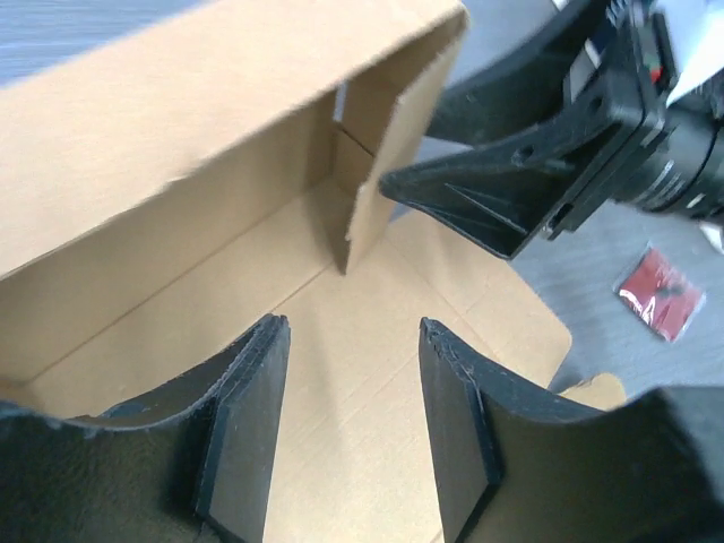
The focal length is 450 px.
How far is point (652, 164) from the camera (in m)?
0.194
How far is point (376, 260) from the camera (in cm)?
33.9
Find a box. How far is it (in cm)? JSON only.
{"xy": [189, 195], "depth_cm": 25.2}
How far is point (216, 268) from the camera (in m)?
0.311
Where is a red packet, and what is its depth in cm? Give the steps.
Pixel: (657, 291)
Edge pixels: (634, 270), (689, 322)
Apparent size = √((689 - 634)² + (322 - 270)²) = 76 px
Physical size ≈ 6.3 cm
Depth = focal length · physical size / apparent size = 450 · 6.3 / 76 = 37.3 cm
